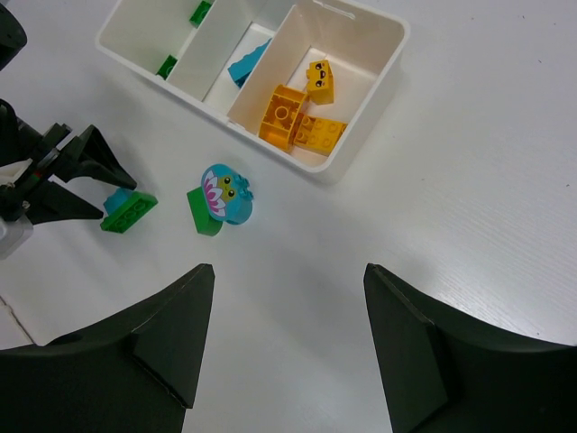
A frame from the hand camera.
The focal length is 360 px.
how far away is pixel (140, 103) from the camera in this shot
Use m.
0.463 m.
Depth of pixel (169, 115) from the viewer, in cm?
44.5 cm.
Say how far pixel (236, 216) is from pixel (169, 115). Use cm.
17.8 cm.
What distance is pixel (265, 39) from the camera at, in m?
0.416 m.
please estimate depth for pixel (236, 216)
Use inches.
14.5 in.
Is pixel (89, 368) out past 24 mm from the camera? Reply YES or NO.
YES.
